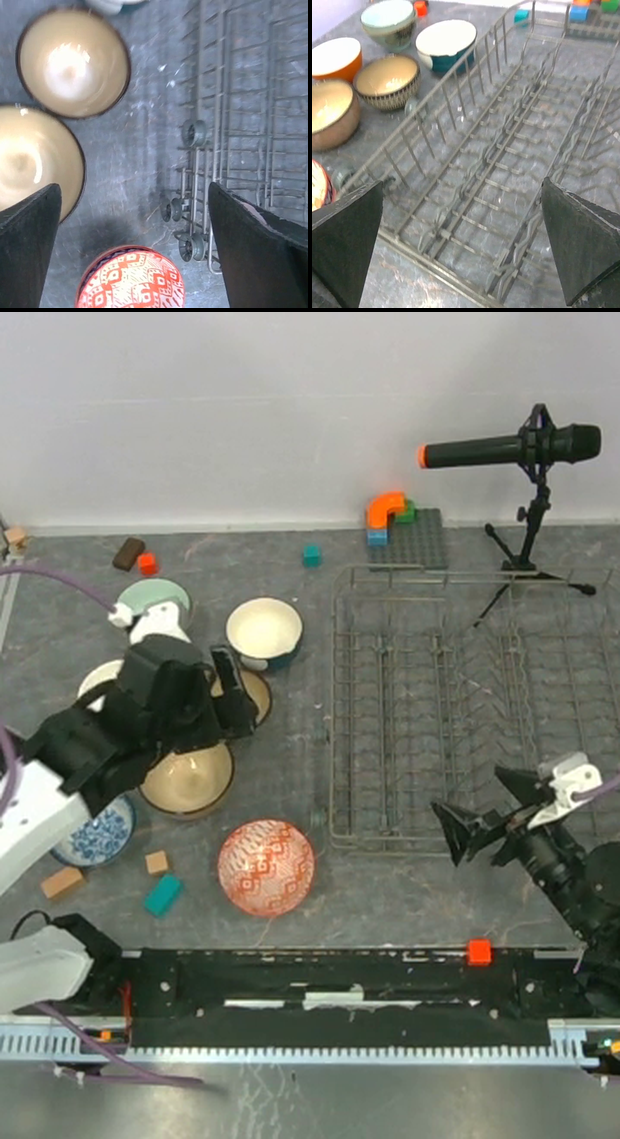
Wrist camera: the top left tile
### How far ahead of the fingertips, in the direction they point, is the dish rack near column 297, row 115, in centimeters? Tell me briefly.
Something like 25.1 centimeters.

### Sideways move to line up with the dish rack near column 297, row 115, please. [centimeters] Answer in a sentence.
My estimate is 26.4 centimeters to the right.

